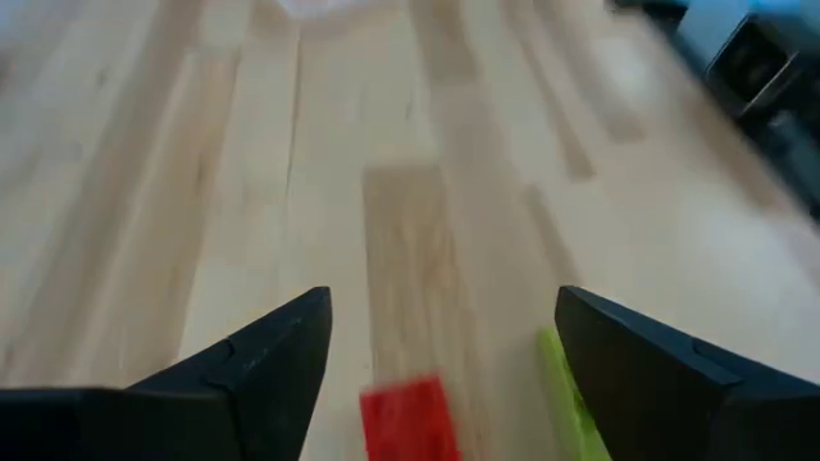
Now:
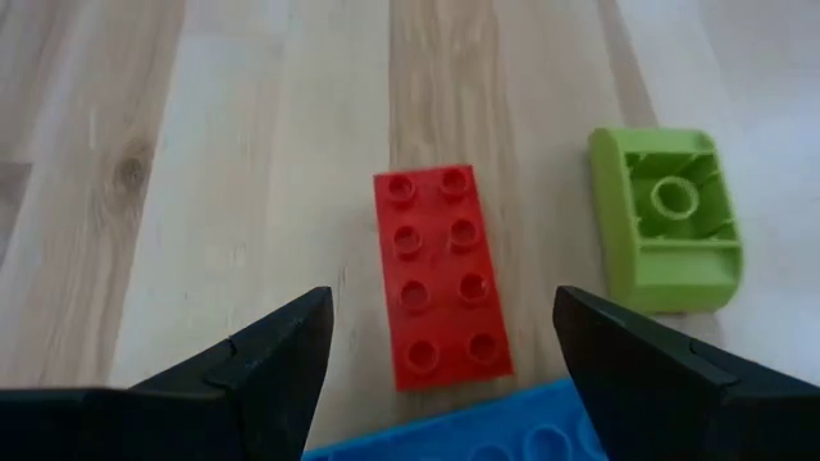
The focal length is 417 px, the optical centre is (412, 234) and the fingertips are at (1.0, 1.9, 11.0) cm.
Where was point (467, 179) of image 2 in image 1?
[434, 389]
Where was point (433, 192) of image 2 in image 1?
[408, 403]
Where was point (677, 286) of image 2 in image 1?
out of view
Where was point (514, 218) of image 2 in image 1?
[481, 412]
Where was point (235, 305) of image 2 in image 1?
out of view
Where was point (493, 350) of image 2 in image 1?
out of view
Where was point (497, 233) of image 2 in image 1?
[468, 427]
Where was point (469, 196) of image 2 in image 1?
[438, 402]
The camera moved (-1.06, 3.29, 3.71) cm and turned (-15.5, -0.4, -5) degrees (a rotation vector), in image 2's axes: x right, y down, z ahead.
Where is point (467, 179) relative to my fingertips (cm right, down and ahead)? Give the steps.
Same point in image 1: (434, 389)
Lens distortion: small
Without the rotation = (434, 389) rotated by (15.5, 0.4, 5) degrees = (427, 271)
Disparity in y = 271 − 179 = 92 px
Pixels from centre = 271 − 234 = 37 px
Depth = (focal length × move down − pixels from centre × move ahead) / disparity = (417 × 3.29 − 37 × 3.71) / 92 = (1371.93 − 137.27) / 92 = 1234.66 / 92 = 13.4 cm
Right of the camera = (x − centre x) × depth / focal length = (467 − 412) × 13.4 / 417 = 1.8 cm
Down from the camera = (y − centre y) × depth / focal length = (179 − 234) × 13.4 / 417 = -1.8 cm
Offset = (right, down, depth) − fingertips = (1.8, -1.8, 13.4) − (1.0, 1.9, 11.0) = (0.8, -3.7, 2.4) cm
Would closing now pinch that exact spot? no
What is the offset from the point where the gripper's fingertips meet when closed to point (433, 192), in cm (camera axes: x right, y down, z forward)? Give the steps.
Same point in image 1: (408, 403)
Lens distortion: small
Without the rotation = (408, 403) rotated by (15.5, 0.4, 5) degrees = (402, 281)
Disparity in y = 281 − 192 = 89 px
Pixels from centre = 281 − 234 = 47 px
Depth = (focal length × move down − pixels from centre × move ahead) / disparity = (417 × 3.29 − 47 × 3.71) / 89 = (1371.93 − 174.37) / 89 = 1197.56 / 89 = 13.5 cm
Right of the camera = (x − centre x) × depth / focal length = (433 − 412) × 13.5 / 417 = 0.7 cm
Down from the camera = (y − centre y) × depth / focal length = (192 − 234) × 13.5 / 417 = -1.4 cm
Offset = (right, down, depth) − fingertips = (0.7, -1.4, 13.5) − (1.0, 1.9, 11.0) = (-0.3, -3.3, 2.5) cm
Would closing now pinch that exact spot? no
